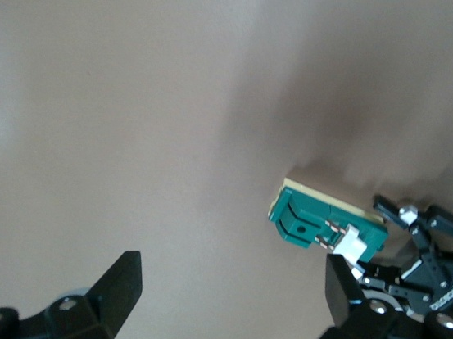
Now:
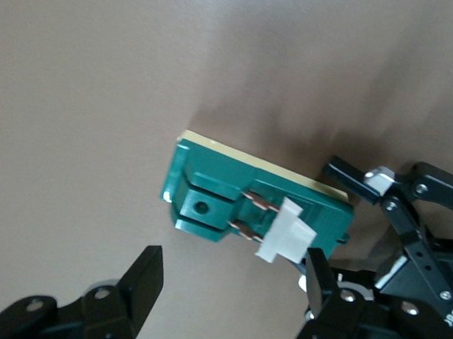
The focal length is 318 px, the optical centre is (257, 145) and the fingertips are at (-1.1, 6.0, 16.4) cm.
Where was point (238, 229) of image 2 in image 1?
[319, 241]
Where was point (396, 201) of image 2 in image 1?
[417, 228]
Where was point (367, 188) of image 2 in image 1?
[400, 220]
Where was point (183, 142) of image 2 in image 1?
[287, 187]
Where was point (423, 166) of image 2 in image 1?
[435, 209]
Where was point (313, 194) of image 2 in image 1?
[365, 221]
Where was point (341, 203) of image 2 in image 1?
[381, 227]
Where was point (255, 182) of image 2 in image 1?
[330, 214]
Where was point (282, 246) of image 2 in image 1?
[346, 253]
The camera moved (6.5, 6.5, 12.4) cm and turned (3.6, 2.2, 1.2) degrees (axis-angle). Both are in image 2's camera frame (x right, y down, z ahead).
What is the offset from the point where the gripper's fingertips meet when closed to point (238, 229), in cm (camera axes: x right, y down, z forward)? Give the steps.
Same point in image 1: (319, 241)
Lens distortion: small
With the camera's turn undone = (319, 241) rotated by (-3.6, -2.2, -1.2) degrees = (310, 261)
Parallax in x = 310 - 238 = 72 px
Pixels from centre = 310 - 257 = 53 px
Depth = (focal length * move right - pixels from centre * move ahead) / parallax = (318 * 6.5 - 53 * 12.4) / 72 = (2067 - 657.2) / 72 = 1409.8 / 72 = 19.6 cm
Right of the camera = (x - centre x) * depth / focal length = (238 - 257) * 19.6 / 318 = -1.2 cm
Down from the camera = (y - centre y) * depth / focal length = (229 - 145) * 19.6 / 318 = 5.2 cm
Offset = (right, down, depth) - fingertips = (-1.2, 5.2, 19.6) - (-1.1, 6.0, 16.4) = (-0.1, -0.8, 3.2) cm
Would closing now pinch that exact spot? no
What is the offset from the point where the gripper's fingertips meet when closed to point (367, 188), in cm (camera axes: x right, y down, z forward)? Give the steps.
Same point in image 1: (400, 220)
Lens distortion: small
With the camera's turn undone = (400, 220) rotated by (-3.6, -2.2, -1.2) degrees = (390, 237)
Parallax in y = 237 - 188 = 49 px
Pixels from centre = 237 - 145 = 92 px
Depth = (focal length * move down - pixels from centre * move ahead) / parallax = (318 * 6.5 - 92 * 12.4) / 49 = (2067 - 1140.8) / 49 = 926.2 / 49 = 18.9 cm
Right of the camera = (x - centre x) * depth / focal length = (367 - 257) * 18.9 / 318 = 6.5 cm
Down from the camera = (y - centre y) * depth / focal length = (188 - 145) * 18.9 / 318 = 2.6 cm
Offset = (right, down, depth) - fingertips = (6.5, 2.6, 18.9) - (-1.1, 6.0, 16.4) = (7.6, -3.4, 2.5) cm
Would closing now pinch that exact spot? no
